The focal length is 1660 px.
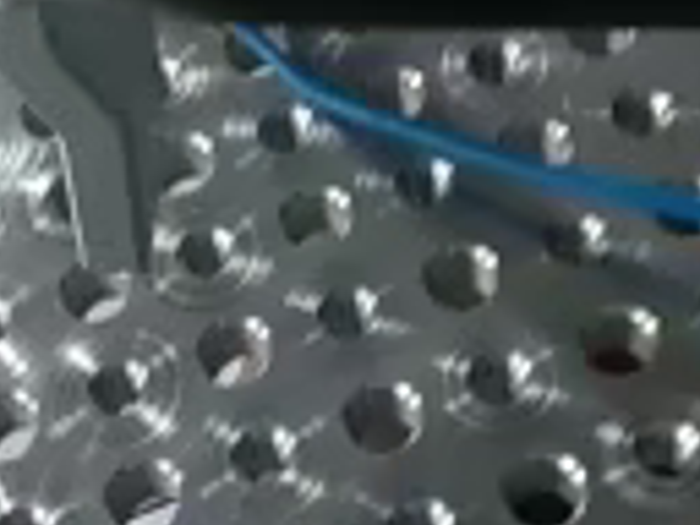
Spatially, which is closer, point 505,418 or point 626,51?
point 505,418

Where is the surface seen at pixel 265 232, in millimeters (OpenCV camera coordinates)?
(-10, -4, 204)

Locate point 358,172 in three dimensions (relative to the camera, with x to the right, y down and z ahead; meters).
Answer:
(0.001, -0.011, 0.207)

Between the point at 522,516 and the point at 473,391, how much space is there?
1.5 cm

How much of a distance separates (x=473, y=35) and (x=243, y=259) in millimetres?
43

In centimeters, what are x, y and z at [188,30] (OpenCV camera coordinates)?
(-2.2, -3.1, 22.2)

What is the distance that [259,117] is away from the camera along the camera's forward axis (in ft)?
0.70

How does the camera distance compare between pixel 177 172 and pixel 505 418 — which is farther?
pixel 177 172

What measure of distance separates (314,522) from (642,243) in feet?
0.17

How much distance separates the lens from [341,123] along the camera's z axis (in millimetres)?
211

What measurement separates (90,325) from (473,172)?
0.05 m

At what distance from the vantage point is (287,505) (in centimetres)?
18.6

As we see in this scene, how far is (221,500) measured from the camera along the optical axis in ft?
0.62

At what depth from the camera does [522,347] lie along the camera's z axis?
192 mm

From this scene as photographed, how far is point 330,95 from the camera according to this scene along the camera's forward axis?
209 millimetres

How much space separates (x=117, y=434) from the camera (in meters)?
0.19

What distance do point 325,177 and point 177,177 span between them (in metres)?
0.02

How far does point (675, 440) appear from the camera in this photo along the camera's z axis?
0.18 meters

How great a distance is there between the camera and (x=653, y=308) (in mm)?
192
